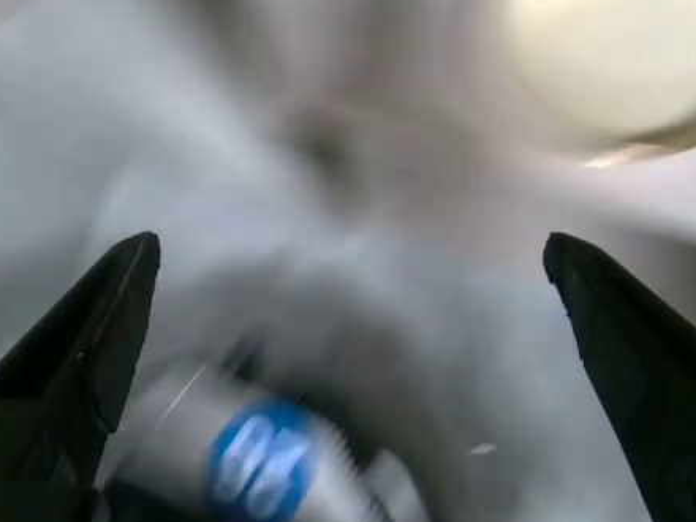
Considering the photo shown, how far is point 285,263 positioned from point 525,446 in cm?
37.3

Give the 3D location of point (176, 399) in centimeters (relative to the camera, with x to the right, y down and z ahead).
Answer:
(-16.6, 13.4, 49.3)

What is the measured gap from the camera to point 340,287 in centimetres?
68.2

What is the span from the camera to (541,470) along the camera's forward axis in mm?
616

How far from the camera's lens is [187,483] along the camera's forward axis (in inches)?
18.80

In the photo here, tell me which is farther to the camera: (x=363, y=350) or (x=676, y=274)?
(x=363, y=350)

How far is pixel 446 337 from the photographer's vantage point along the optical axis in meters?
0.645

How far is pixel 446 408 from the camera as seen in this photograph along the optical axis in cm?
64.2

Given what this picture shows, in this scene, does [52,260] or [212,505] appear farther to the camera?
[52,260]

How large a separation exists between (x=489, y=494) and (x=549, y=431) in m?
0.105

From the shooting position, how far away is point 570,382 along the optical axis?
0.608 meters

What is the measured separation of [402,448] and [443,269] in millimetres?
231

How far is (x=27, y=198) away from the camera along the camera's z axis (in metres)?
0.673

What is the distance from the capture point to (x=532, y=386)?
619mm

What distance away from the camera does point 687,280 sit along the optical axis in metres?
0.487

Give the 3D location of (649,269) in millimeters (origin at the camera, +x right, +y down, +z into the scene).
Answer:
(281, 8, 501)

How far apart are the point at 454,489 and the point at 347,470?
246mm

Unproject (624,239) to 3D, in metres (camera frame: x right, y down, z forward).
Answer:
(0.260, -0.020, 0.506)

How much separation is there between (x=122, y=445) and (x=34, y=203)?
381 mm

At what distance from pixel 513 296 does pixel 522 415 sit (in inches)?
5.47

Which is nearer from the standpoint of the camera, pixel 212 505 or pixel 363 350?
pixel 212 505
